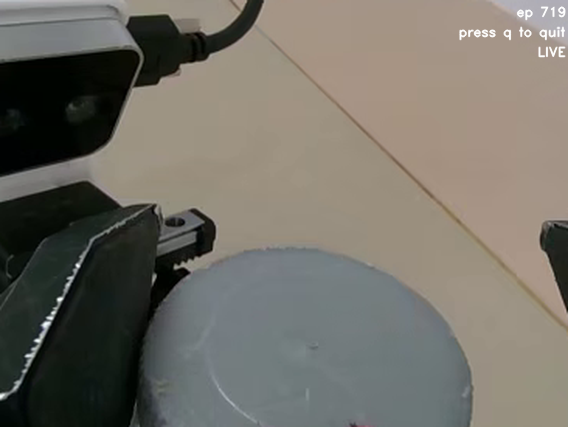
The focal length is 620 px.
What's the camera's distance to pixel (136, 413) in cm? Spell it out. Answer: eight centimetres
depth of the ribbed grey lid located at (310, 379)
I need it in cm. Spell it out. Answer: eight centimetres
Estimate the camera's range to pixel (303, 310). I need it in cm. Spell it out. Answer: nine centimetres
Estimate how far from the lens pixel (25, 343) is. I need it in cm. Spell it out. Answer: six centimetres
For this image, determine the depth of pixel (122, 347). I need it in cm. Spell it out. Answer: eight centimetres
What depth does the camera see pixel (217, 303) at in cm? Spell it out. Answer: nine centimetres
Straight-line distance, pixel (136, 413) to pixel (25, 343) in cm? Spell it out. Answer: three centimetres
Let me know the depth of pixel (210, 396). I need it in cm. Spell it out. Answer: eight centimetres
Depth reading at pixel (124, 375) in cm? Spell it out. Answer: eight centimetres
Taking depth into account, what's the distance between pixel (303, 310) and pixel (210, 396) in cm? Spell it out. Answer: two centimetres
